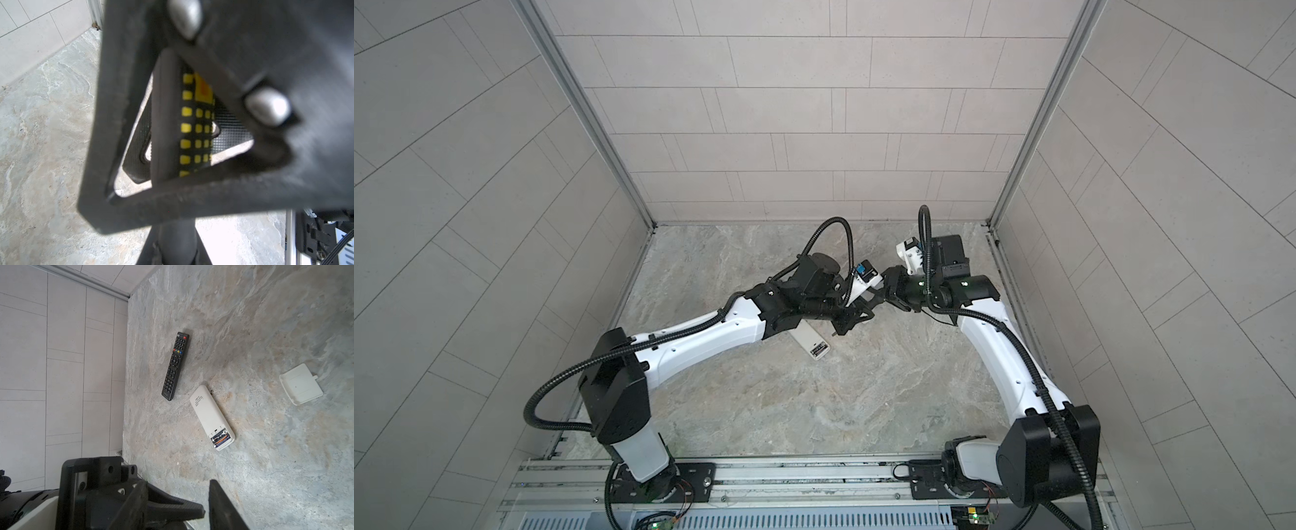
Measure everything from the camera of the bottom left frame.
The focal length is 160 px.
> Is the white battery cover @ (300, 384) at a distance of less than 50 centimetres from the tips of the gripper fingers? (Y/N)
Y
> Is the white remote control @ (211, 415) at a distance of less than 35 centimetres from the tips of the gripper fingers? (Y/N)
Y
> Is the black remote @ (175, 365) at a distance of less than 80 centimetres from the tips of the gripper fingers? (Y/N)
Y
